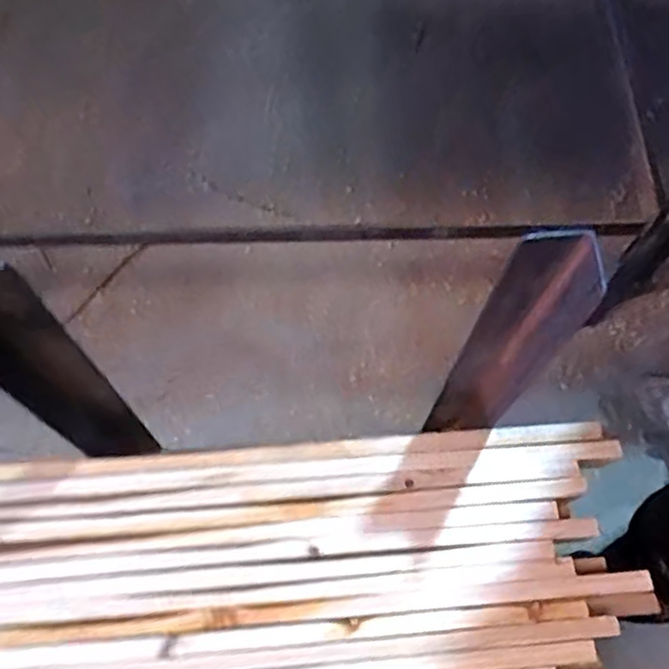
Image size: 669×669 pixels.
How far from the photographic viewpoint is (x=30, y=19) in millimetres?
1066

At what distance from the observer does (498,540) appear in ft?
1.676

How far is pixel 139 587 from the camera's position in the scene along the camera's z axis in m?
0.483

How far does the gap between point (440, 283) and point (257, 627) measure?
2.827 feet

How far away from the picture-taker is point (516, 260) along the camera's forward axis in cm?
36.9

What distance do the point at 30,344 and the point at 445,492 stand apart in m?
0.321

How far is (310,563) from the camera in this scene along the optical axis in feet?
1.625

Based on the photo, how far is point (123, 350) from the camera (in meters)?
1.176

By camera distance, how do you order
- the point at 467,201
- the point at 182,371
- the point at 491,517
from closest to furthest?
1. the point at 491,517
2. the point at 182,371
3. the point at 467,201

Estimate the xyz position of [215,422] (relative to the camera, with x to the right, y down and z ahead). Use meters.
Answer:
(-0.205, 0.153, 1.144)

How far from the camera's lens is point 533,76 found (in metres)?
1.523

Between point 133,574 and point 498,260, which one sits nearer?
point 133,574

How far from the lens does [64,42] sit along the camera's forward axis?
1.120m

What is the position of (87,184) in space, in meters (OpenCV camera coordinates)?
(-0.504, -0.302, 1.377)

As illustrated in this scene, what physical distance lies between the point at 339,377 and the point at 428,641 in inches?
29.32

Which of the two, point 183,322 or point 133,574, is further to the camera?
point 183,322

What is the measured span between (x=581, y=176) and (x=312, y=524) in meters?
1.076

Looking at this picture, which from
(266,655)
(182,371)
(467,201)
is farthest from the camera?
(467,201)

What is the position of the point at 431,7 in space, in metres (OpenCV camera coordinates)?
(0.193, -0.650, 1.411)

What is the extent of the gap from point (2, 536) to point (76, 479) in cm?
6.8

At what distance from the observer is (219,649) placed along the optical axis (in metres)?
0.466

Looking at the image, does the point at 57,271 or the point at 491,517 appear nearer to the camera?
the point at 491,517

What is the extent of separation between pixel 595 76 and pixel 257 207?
32.37 inches
